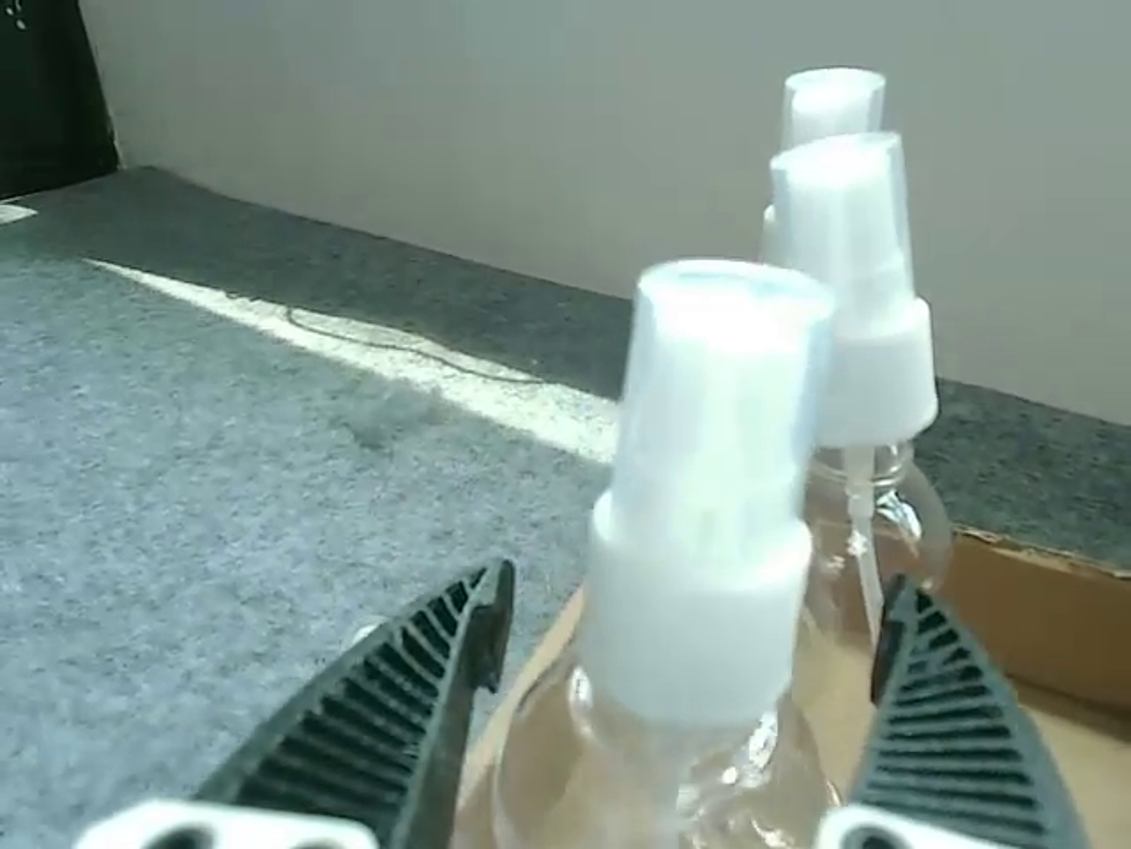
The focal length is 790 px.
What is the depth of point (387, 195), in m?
0.488
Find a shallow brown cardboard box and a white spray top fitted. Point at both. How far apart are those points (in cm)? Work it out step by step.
Shallow brown cardboard box: at (1050, 611), depth ≈ 20.2 cm
White spray top fitted: at (838, 186), depth ≈ 10.6 cm
Offset across the image ≈ 11.5 cm
Depth offset = 20.2 − 10.6 = 9.6 cm
Distance = √(offset across the image² + depth offset²) = √(11.5² + 9.6²) = 15.0 cm
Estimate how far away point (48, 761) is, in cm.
18.9
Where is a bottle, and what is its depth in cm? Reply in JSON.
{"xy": [877, 520], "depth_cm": 12.8}
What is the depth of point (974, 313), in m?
0.344
